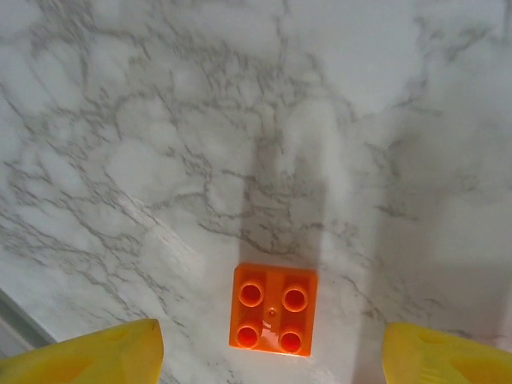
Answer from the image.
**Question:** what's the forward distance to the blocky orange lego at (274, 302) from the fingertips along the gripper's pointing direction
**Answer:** About 1.2 in

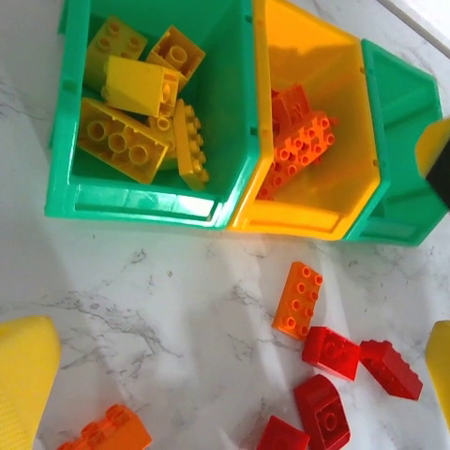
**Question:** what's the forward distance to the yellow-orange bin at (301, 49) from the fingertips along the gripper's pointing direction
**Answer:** About 11.6 in

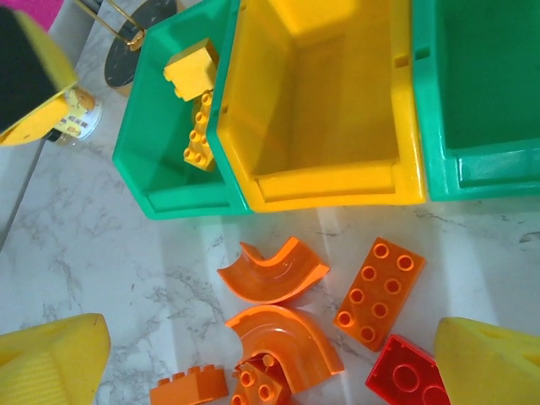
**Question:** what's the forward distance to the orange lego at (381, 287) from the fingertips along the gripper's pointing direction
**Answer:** About 3.7 in

